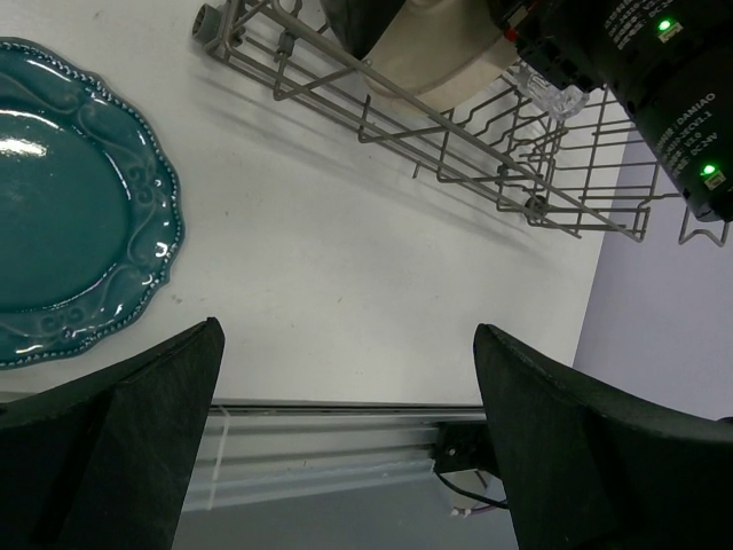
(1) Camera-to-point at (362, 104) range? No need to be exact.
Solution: Depth: 447 mm.
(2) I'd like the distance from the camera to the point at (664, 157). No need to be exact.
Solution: Looks like 178 mm.
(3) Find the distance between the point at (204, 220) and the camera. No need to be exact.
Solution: Roughly 373 mm.
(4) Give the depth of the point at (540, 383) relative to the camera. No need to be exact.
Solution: Depth: 93 mm.
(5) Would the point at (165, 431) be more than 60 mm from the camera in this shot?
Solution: Yep
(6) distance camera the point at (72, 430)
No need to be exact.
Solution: 74 mm.
